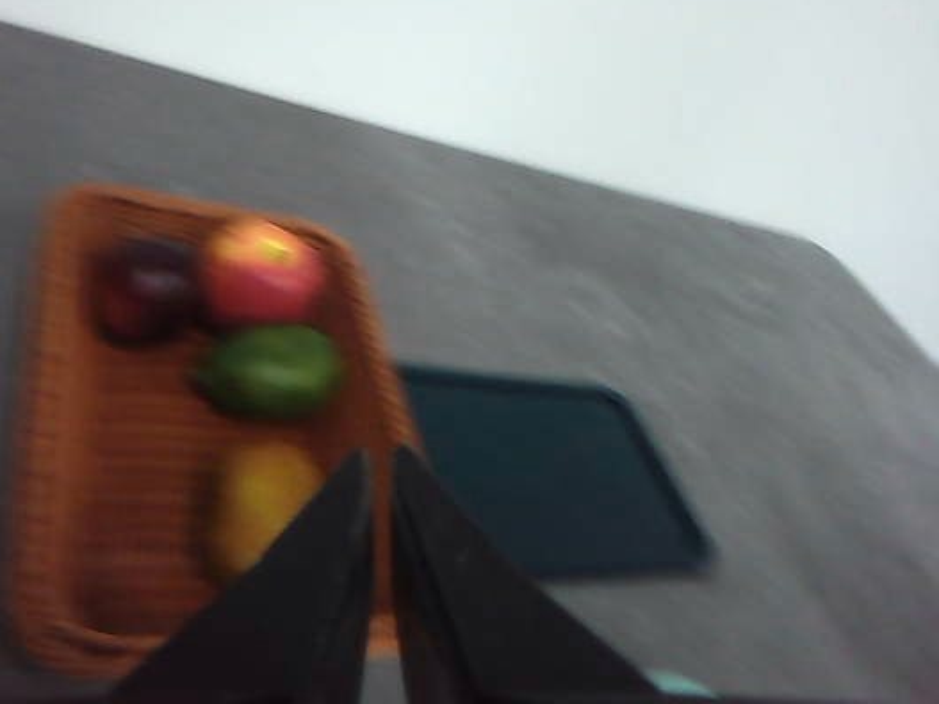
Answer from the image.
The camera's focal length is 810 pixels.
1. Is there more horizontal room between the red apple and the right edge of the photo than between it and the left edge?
yes
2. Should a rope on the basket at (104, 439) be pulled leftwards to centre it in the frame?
no
